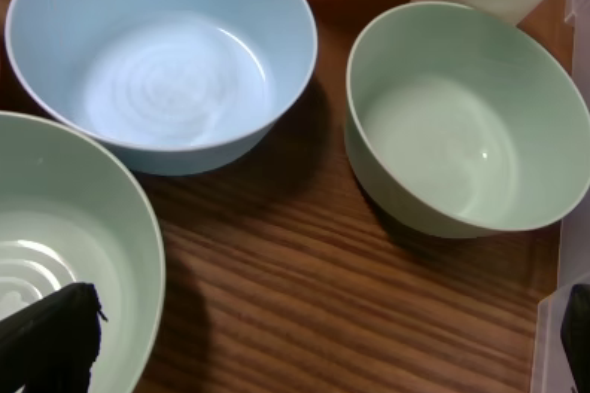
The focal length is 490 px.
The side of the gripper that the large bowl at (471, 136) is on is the right.
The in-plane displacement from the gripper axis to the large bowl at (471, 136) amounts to 7.4cm to the right and 4.3cm down.
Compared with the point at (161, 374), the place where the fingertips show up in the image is higher.
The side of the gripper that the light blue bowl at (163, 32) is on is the left.
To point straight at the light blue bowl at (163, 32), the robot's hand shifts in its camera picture up.
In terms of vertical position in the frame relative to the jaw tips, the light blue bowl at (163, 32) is further up.
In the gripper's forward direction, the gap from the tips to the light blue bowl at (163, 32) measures 17.5cm.
